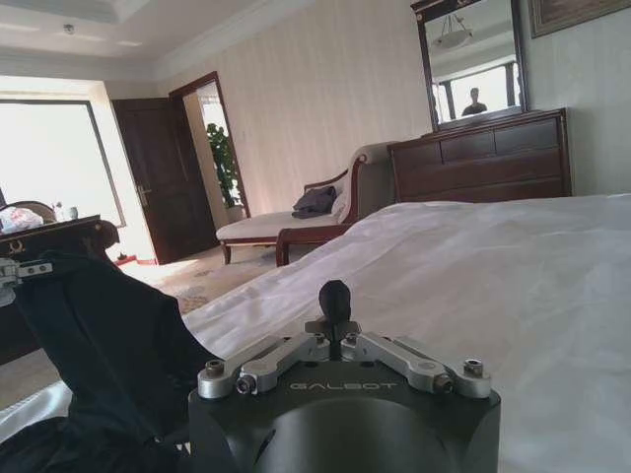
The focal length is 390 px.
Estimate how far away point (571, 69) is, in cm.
259.7
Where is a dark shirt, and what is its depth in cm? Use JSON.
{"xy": [474, 108], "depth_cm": 296.6}
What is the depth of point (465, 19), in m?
2.821
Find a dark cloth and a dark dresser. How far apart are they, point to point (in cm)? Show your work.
Dark cloth: pixel (316, 202), depth ~ 340.6 cm
Dark dresser: pixel (511, 158), depth ~ 251.7 cm
Difference in the image plane ~ 127.9 cm
Depth difference = 340.6 - 251.7 = 88.9 cm
Distance = sqrt(difference in the image plane**2 + depth difference**2) = sqrt(127.9**2 + 88.9**2) = 155.8 cm
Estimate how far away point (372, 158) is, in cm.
286.1
